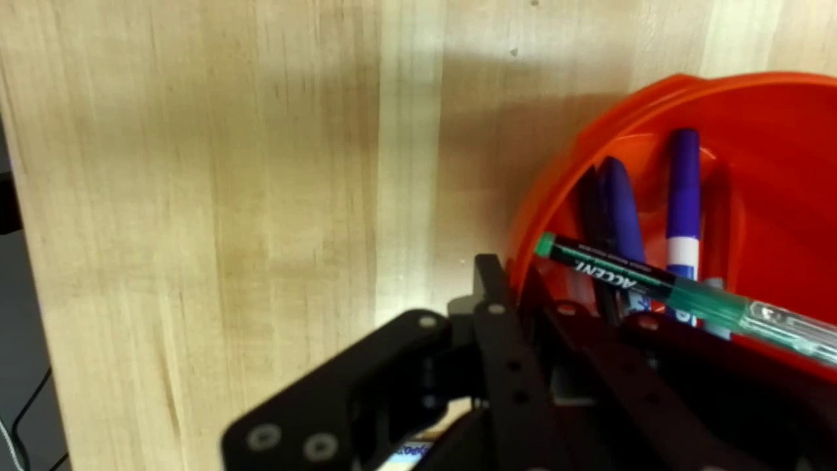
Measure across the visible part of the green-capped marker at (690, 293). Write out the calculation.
Real span ≈ 1.1 cm
Endpoints: (684, 312), (695, 280)
Span in pixels = √((695 - 684)² + (312 - 280)²) = 34 px
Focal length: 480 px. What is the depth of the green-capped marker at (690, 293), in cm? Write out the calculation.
Depth = focal length · real span / span in pixels = 480 · 1.1 / 34 = 15.5 cm
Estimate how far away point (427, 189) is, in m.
0.221
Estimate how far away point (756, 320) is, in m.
0.145
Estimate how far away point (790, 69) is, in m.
0.200
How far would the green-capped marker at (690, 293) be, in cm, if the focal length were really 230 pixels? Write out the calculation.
Depth = focal length · real span / span in pixels = 230 · 1.1 / 34 = 7.4 cm
